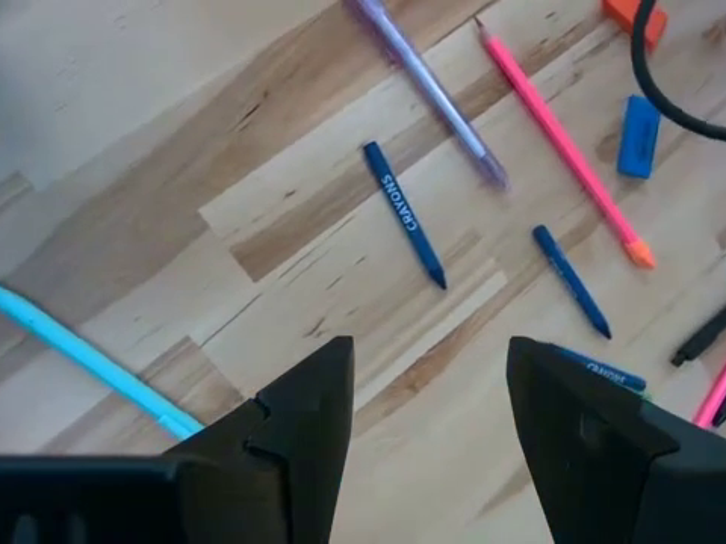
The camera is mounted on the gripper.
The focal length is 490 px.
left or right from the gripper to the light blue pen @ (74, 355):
left
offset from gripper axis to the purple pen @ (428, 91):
right 0.007 metres, then up 0.059 metres
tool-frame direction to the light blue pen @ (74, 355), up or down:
down
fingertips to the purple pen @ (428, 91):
0.192 metres
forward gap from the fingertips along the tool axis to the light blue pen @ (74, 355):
0.097 metres
